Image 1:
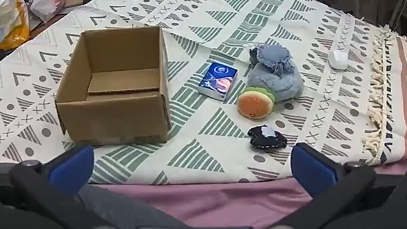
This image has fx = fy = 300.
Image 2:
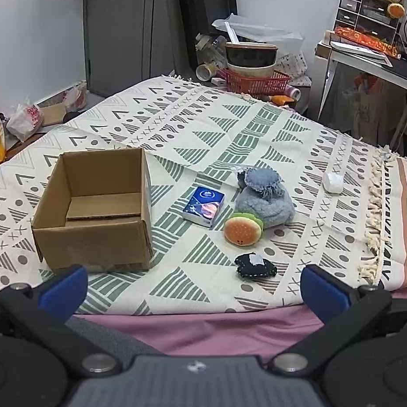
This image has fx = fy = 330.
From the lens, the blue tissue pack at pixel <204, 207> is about 564 mm away.
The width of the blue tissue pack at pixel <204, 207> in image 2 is 58 mm.
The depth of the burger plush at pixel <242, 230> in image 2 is 512 mm.
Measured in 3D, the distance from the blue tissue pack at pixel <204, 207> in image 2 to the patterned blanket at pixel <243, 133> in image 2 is 318 mm.
